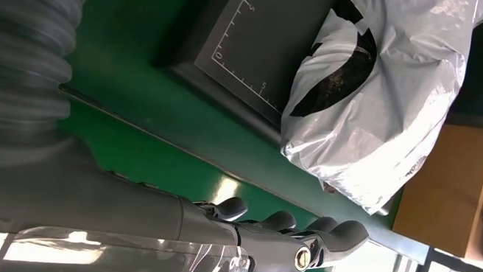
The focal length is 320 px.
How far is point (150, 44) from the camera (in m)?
0.210
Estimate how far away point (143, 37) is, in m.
0.206
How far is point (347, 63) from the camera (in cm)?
25.0
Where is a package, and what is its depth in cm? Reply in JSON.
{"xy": [381, 74], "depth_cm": 24.1}
